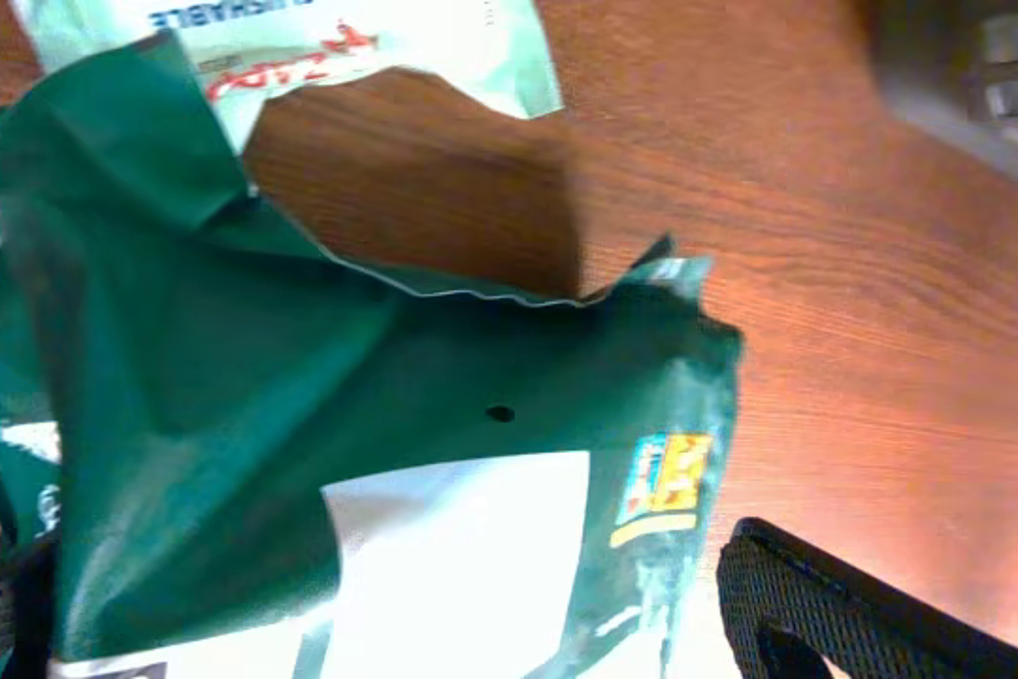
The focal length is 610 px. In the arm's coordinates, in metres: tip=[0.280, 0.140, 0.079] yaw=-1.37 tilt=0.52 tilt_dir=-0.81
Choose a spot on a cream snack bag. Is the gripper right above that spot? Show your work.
Cream snack bag: pixel (266, 46)
Where the gripper would land: (393, 526)
Gap right in the picture ≈ -0.002 m
Gap up in the picture ≈ 0.094 m
Picture right, in the arm's axes = (cos(yaw), sin(yaw)) = (cos(-1.37), sin(-1.37)) = (0.199, -0.980)
Picture up, in the arm's axes = (-sin(yaw), cos(yaw)) = (0.980, 0.199)
Move = gap right × picture right + gap up × picture up = -0.002 × (0.199, -0.980) + 0.094 × (0.980, 0.199) = (0.092, 0.021) m
New position = tip + move = (0.280, 0.140) + (0.092, 0.021) = (0.372, 0.161) m
Length of the move = √(0.092² + 0.021²) = 0.094 m
Lined up (within 0.02 m)? 0.094 ≥ 0.02, so no
